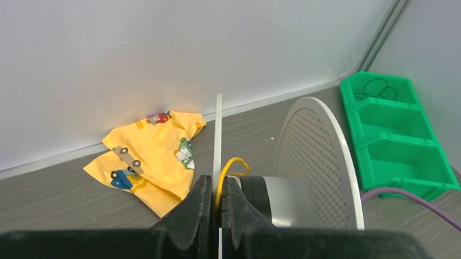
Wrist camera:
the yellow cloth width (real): 20.7 centimeters.
